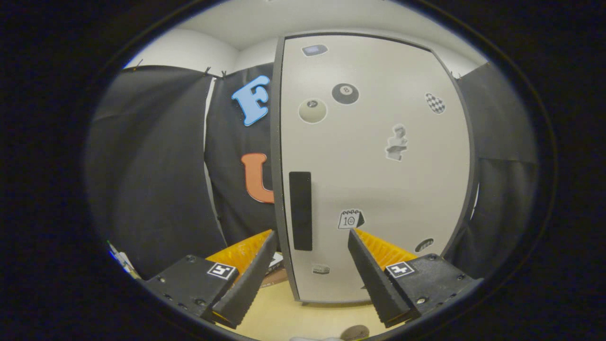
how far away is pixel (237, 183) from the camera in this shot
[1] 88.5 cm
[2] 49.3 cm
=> 1
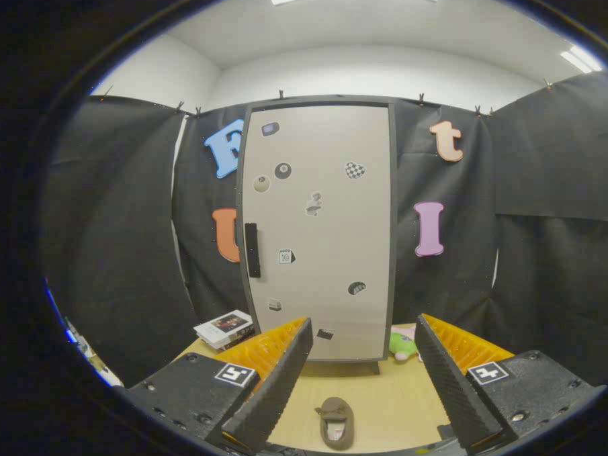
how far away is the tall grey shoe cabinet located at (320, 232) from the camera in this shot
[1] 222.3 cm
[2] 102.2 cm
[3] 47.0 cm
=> 3
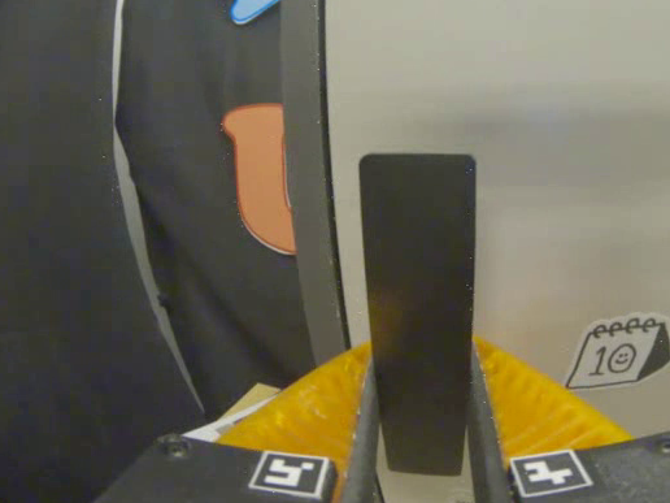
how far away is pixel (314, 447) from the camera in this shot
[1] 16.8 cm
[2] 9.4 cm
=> 2
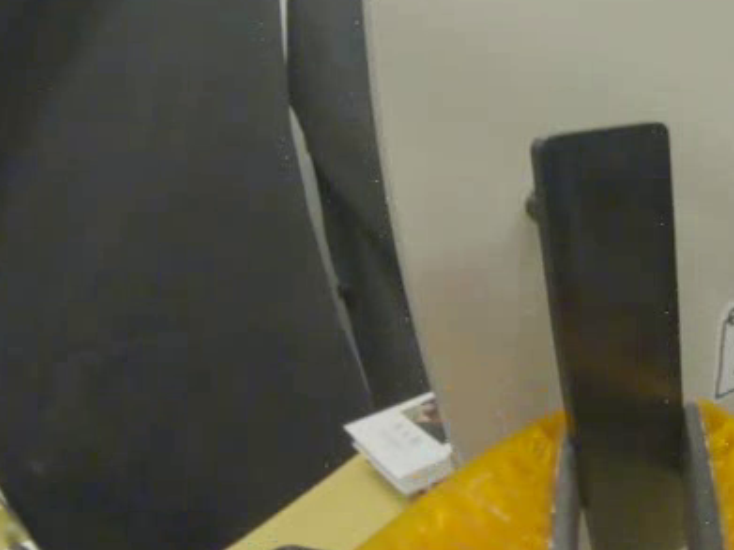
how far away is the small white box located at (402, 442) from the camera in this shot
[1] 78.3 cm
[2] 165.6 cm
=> 1
